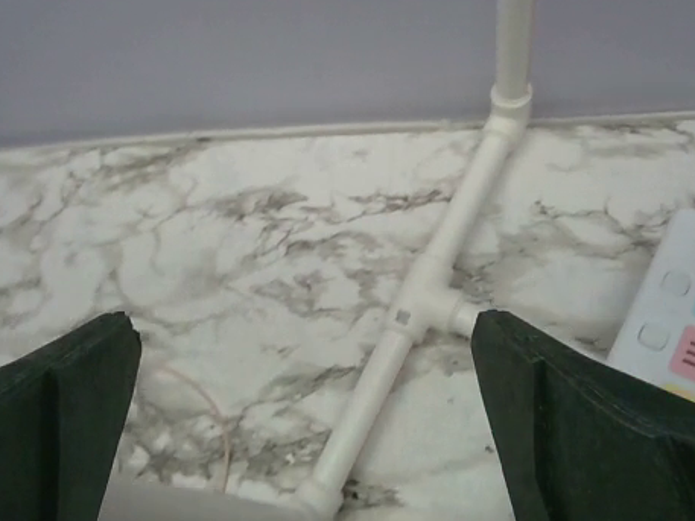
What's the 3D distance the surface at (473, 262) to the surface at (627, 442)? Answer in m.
0.424 m
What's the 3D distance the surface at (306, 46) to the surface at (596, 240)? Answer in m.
0.289 m
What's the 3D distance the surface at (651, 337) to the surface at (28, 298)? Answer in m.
0.554 m
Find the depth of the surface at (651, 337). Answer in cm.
38.1 cm
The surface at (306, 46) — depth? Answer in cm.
50.7 cm
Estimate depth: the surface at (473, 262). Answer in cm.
49.4 cm
